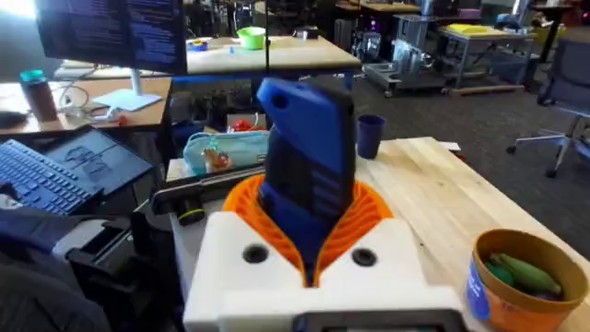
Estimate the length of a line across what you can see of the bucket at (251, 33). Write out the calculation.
Actual size ≈ 18.2 cm
Opposite edges: (240, 38), (264, 38)
Apparent size = 264 - 240 = 24 px
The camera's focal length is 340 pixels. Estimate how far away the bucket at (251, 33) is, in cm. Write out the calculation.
Distance = focal length · actual size / apparent size = 340 · 18.2 / 24 = 257.8 cm
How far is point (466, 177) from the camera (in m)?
0.882
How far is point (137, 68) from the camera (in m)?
1.392
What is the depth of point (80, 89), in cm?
157.5
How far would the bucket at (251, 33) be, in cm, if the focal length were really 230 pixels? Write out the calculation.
Distance = focal length · actual size / apparent size = 230 · 18.2 / 24 = 174.4 cm
